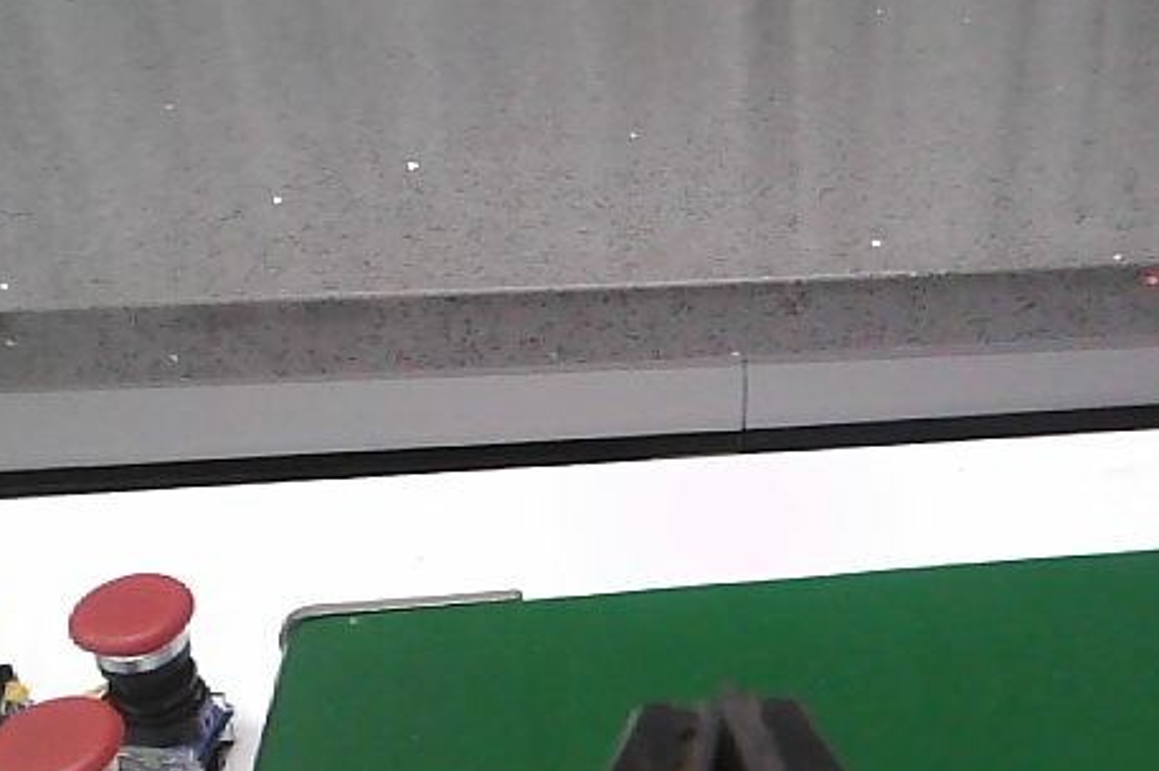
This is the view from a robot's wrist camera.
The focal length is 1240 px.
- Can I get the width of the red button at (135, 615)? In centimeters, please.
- I'd estimate 3.7 cm.
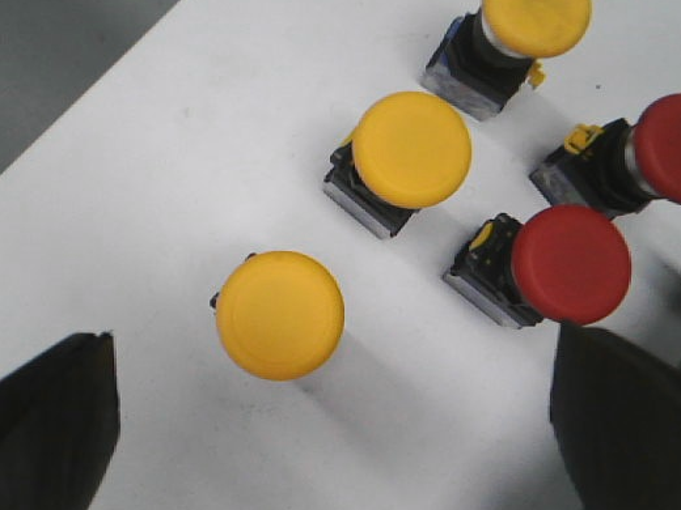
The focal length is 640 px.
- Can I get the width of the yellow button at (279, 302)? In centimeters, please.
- I'd estimate 3.7 cm.
